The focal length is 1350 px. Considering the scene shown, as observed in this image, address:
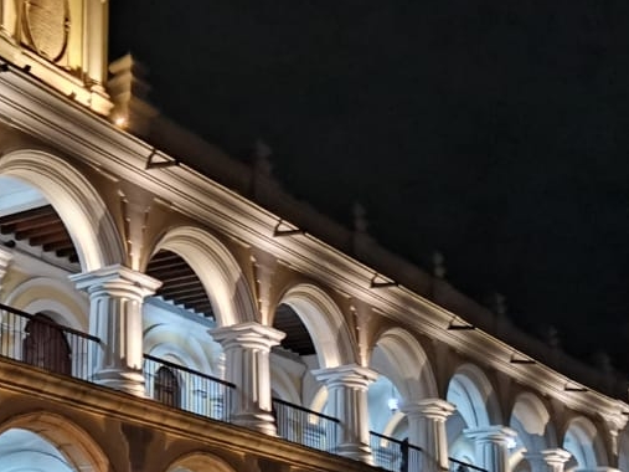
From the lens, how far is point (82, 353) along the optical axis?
21470mm

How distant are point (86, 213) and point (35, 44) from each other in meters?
2.37

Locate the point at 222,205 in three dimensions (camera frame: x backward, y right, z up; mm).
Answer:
(-20456, -1398, 461)

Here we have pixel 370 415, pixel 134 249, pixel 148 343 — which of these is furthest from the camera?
pixel 370 415

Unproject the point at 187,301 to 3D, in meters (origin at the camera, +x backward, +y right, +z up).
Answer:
(-24.44, -2.31, -1.19)

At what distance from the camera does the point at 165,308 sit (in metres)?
24.5

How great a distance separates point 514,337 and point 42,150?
49.9 feet

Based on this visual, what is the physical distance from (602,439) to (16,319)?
1737 centimetres

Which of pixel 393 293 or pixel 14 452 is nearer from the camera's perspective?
pixel 14 452

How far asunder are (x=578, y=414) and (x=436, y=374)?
7.51 meters

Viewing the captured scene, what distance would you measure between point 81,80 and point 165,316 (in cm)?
704

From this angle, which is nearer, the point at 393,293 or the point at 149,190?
the point at 149,190

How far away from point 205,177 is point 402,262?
7.24m

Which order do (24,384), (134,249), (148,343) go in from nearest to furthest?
1. (24,384)
2. (134,249)
3. (148,343)

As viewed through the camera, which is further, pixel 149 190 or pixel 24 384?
pixel 149 190

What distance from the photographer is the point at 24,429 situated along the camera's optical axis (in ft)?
52.2

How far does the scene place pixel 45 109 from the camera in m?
17.1

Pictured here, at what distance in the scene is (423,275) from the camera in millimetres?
27001

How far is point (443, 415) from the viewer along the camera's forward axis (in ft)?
83.2

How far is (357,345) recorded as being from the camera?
23.4 meters

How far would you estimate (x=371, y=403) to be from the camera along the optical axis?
3079 cm

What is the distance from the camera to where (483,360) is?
27662 mm

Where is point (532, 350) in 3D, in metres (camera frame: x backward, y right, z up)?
(-30.32, 4.82, -2.56)
